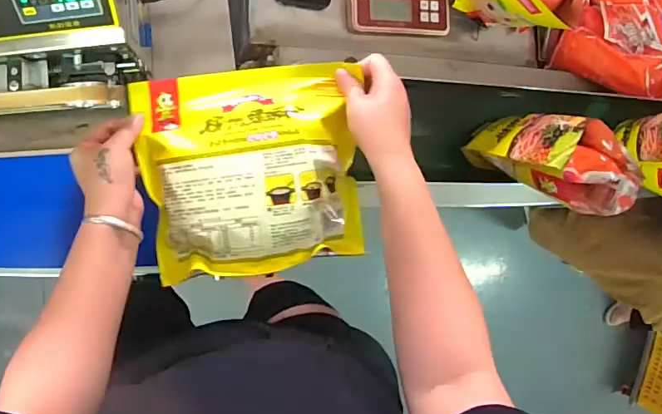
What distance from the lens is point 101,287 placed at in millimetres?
408

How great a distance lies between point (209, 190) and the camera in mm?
482

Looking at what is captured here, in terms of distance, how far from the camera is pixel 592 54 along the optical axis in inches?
27.95

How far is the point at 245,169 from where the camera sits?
486 mm

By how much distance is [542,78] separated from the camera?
2.537ft

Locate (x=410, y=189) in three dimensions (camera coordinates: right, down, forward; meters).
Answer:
(0.074, -0.014, 0.471)

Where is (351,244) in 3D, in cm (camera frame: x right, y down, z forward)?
(2.4, 4.1, 56.1)

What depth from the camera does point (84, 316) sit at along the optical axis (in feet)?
1.269

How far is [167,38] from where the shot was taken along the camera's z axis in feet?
2.208

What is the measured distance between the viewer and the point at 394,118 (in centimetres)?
48.9

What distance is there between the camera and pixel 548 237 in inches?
52.10
